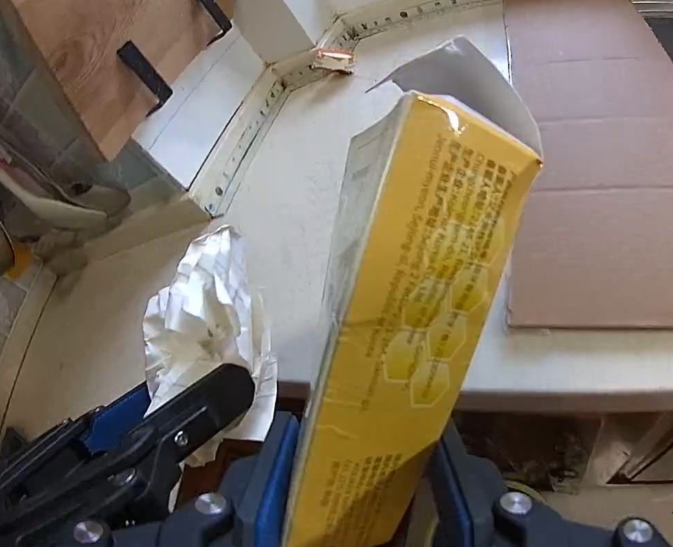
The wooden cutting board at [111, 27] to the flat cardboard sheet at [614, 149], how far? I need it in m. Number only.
0.431
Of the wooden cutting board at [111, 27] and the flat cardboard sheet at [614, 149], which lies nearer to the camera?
flat cardboard sheet
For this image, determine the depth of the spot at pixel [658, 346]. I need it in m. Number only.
0.173
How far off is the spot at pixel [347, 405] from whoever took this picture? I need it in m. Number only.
0.084
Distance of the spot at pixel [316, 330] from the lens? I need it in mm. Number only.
300
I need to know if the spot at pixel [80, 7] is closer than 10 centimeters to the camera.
Nope
